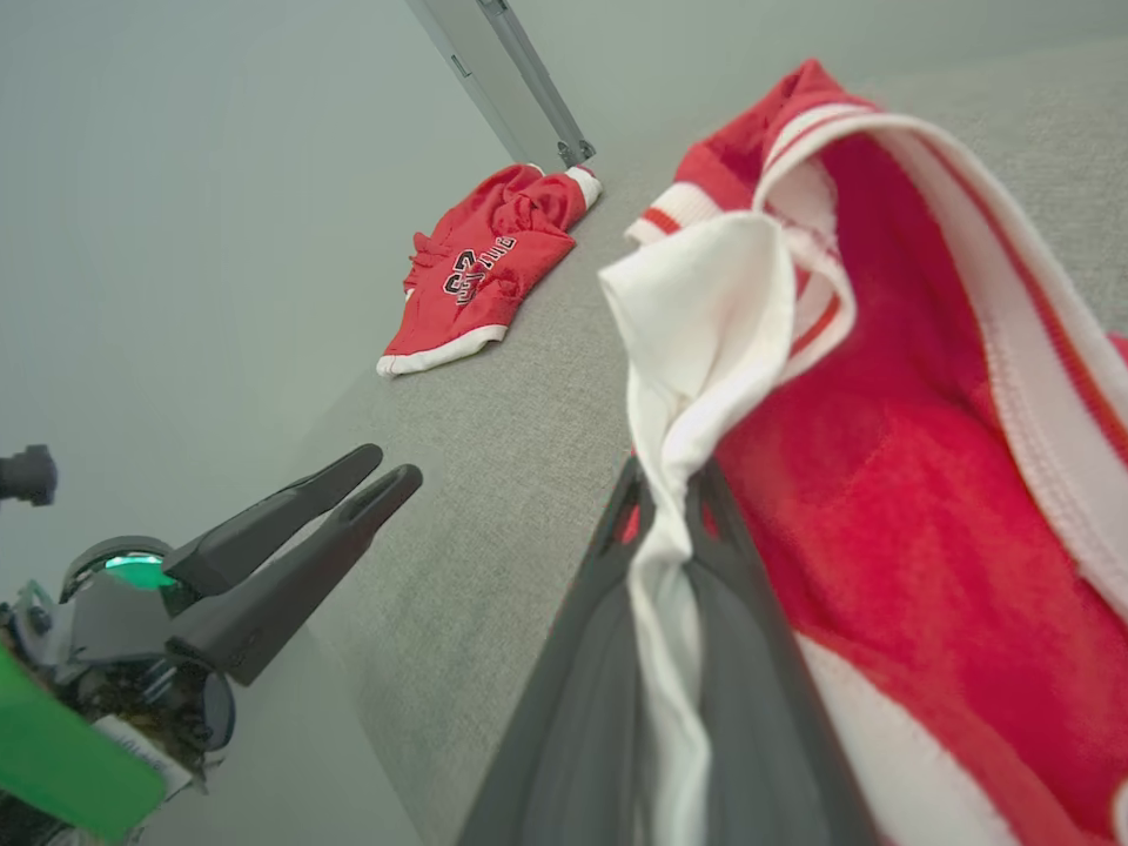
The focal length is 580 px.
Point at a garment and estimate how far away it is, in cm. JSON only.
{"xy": [495, 244], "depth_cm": 39.6}
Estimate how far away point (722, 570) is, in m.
0.075
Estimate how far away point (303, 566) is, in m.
0.179
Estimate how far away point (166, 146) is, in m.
0.669
